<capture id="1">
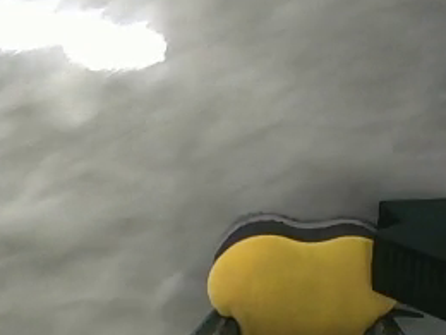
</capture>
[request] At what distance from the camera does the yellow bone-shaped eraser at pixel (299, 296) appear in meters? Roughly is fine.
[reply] 0.12 metres.
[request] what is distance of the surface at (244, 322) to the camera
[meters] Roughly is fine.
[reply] 0.13 metres.
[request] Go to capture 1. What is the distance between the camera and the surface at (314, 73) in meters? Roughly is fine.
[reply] 0.13 metres.
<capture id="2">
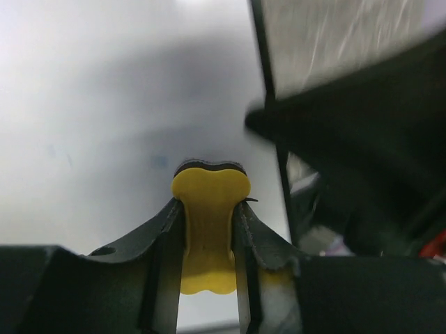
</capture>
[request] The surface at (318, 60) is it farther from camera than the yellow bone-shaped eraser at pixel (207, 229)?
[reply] Yes.
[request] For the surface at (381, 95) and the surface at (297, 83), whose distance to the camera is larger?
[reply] The surface at (297, 83).
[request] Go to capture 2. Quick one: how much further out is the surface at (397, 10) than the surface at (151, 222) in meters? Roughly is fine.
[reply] 0.26 metres.
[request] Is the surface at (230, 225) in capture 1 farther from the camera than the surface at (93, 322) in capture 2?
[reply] Yes.
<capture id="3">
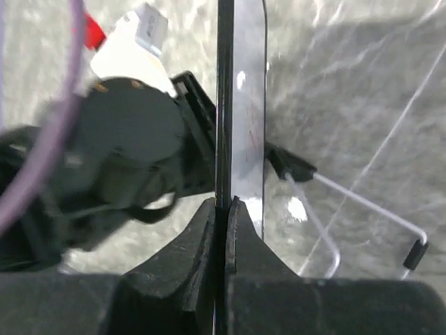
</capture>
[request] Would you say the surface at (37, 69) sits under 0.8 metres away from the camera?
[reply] Yes.
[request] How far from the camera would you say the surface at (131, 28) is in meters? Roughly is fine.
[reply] 0.28 metres.
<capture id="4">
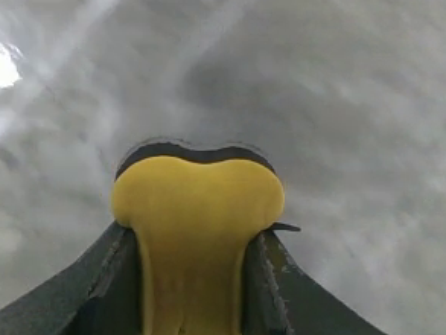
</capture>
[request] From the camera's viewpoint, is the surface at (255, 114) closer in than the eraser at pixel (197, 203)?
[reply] No.
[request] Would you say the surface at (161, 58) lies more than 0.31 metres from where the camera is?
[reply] No.
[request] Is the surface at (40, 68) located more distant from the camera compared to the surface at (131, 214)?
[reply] Yes.
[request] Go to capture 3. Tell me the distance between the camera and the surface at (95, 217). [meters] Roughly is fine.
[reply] 0.22 metres.
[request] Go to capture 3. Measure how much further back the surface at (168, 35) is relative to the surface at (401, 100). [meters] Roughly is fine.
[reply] 0.14 metres.
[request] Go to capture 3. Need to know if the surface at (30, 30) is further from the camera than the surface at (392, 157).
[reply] Yes.
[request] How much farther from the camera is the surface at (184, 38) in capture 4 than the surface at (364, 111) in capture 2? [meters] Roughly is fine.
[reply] 0.09 metres.
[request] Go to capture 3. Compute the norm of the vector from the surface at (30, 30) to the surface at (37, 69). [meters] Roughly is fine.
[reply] 0.07 metres.
